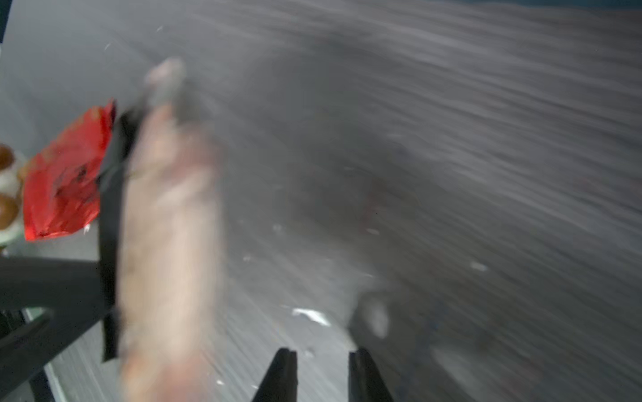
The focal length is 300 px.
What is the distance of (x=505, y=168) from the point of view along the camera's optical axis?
0.088m

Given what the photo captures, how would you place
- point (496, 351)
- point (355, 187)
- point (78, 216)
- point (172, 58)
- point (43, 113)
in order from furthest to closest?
1. point (43, 113)
2. point (78, 216)
3. point (172, 58)
4. point (355, 187)
5. point (496, 351)

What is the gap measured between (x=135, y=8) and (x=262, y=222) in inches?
6.88

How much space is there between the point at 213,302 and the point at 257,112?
0.290 feet

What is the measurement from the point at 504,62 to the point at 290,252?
0.100 meters

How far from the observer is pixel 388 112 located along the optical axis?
107 mm

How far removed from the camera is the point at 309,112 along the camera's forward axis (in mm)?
126

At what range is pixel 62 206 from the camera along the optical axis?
195 millimetres

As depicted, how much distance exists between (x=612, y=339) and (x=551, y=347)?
13 mm

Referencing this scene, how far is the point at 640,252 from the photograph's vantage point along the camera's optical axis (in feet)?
0.239

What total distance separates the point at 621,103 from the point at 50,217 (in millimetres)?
279

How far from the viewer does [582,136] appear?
0.079 metres

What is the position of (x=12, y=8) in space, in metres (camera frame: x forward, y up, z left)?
(0.365, 0.216, 0.370)

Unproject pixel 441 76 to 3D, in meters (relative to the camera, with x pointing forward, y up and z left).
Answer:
(0.098, 0.039, -0.040)

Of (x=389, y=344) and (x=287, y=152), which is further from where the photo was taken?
(x=287, y=152)

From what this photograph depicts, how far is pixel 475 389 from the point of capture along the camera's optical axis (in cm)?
9.1

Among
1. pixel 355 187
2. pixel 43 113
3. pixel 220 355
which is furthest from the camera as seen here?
pixel 43 113

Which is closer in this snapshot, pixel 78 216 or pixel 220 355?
pixel 220 355

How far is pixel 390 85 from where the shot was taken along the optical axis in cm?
10.7

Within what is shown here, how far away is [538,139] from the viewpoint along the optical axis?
0.276ft

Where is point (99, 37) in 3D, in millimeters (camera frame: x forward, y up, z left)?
(230, 116, 168)

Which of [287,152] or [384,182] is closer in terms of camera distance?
[384,182]

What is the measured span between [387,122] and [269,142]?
2.18 inches
